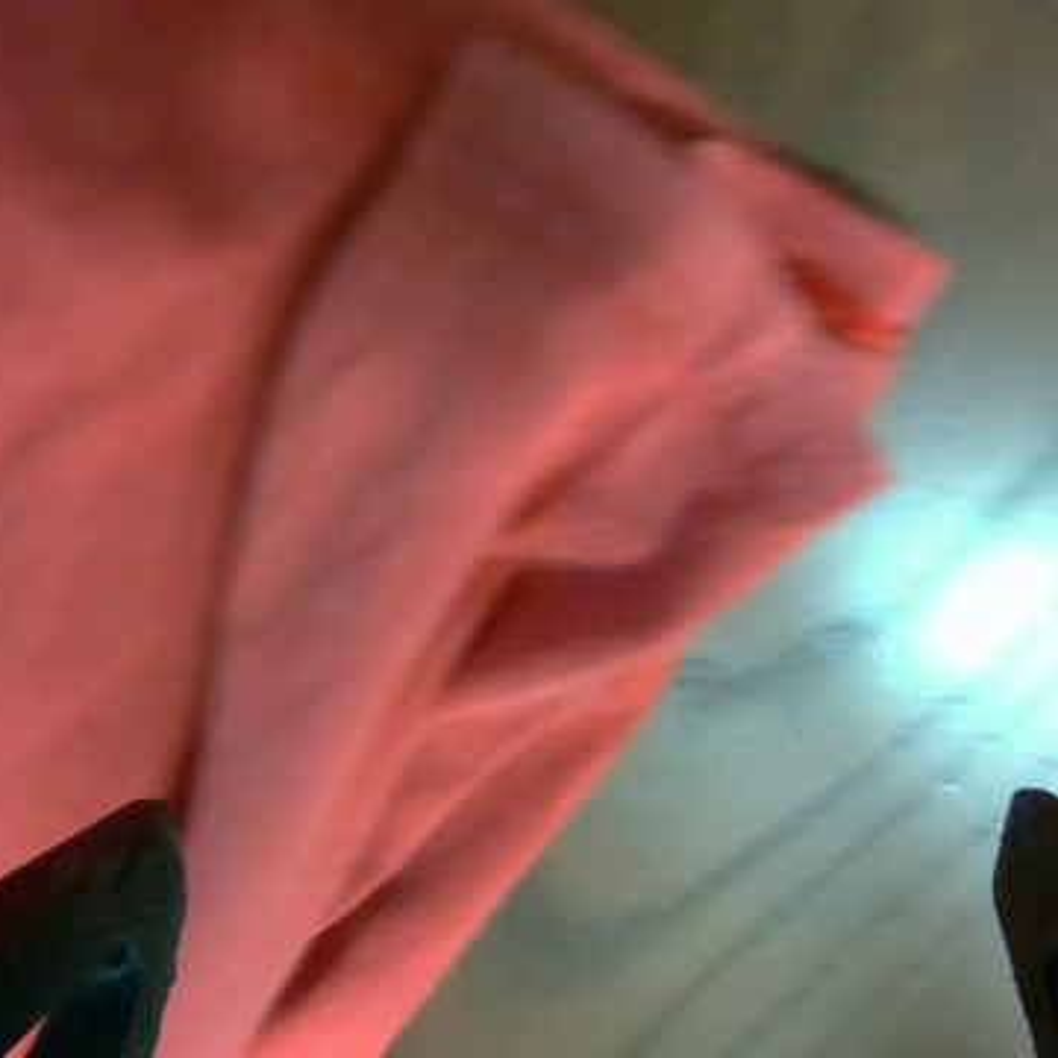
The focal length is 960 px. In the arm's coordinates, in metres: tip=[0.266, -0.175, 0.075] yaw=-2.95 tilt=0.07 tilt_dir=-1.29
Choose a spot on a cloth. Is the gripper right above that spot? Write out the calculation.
Cloth: pixel (274, 351)
Going straight down, the gripper lands at: (587, 548)
Offset right in the picture ≈ -0.054 m
Offset up in the picture ≈ 0.036 m
Picture right, in the arm's axes = (cos(yaw), sin(yaw)) = (cos(-2.95), sin(-2.95)) = (-0.982, -0.190)
Picture up, in the arm's axes = (-sin(yaw), cos(yaw)) = (0.190, -0.982)
Move = offset right × picture right + offset up × picture up = -0.054 × (-0.982, -0.190) + 0.036 × (0.190, -0.982) = (0.060, -0.025) m
New position = tip + move = (0.266, -0.175) + (0.060, -0.025) = (0.326, -0.200) m
Distance to move = √(0.060² + (-0.025)²) = 0.065 m
Lined up (within 0.02 m)? 0.065 ≥ 0.02, so no
